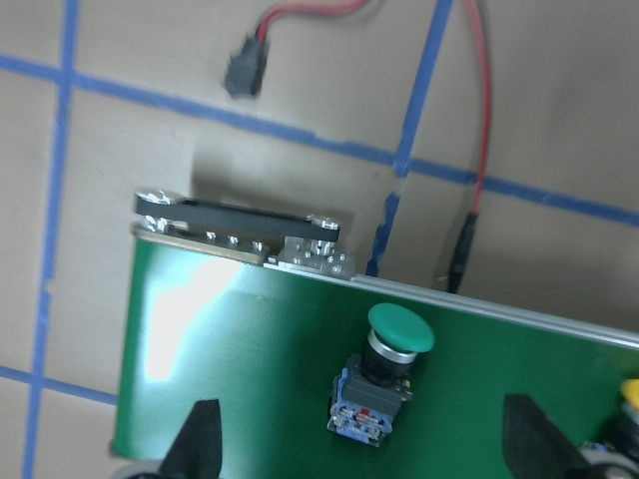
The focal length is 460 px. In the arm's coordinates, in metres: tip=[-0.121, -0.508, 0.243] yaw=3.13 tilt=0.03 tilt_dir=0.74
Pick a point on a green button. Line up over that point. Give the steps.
Green button: pixel (395, 324)
Going straight down, the gripper lands at: (349, 315)
Gap right in the image ≈ 0.025 m
Gap up in the image ≈ -0.002 m
Image right, in the arm's axes = (cos(yaw), sin(yaw)) = (cos(3.13), sin(3.13)) = (-1.000, 0.012)
Image up, in the arm's axes = (-sin(yaw), cos(yaw)) = (-0.012, -1.000)
Move = gap right * image right + gap up * image up = 0.025 * (-1.000, 0.012) + (-0.002) * (-0.012, -1.000) = (-0.025, 0.002) m
New position = tip + move = (-0.121, -0.508) + (-0.025, 0.002) = (-0.146, -0.506) m
Length of the move = sqrt((-0.025)^2 + 0.002^2) = 0.025 m
Lined up already (within 0.02 m)? 0.025 >= 0.02, so no
